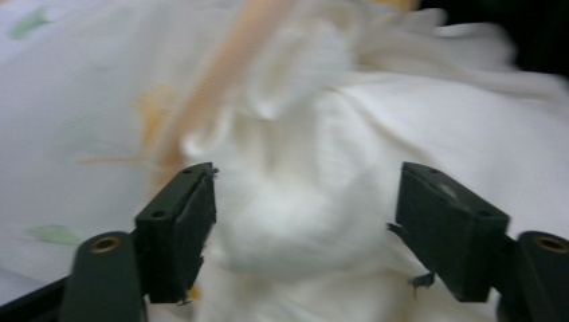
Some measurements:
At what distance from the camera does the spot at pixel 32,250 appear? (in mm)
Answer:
Depth: 186 millimetres.
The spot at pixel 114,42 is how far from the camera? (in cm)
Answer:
I'd say 30.4 centimetres.
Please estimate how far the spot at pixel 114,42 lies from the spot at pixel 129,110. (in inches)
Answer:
Best guess: 3.9 inches.
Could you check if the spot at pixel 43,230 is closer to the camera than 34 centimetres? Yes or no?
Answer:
Yes.
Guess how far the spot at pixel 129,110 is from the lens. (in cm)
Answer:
Roughly 25.9 centimetres.
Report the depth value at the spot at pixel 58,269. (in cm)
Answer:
Close to 18.3 centimetres.
